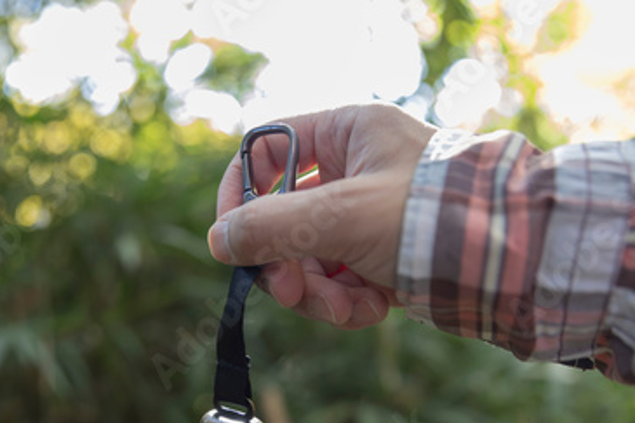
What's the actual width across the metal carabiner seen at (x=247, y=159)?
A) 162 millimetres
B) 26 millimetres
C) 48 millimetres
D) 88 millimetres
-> B)
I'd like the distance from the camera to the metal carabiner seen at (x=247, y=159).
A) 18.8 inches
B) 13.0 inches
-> A)
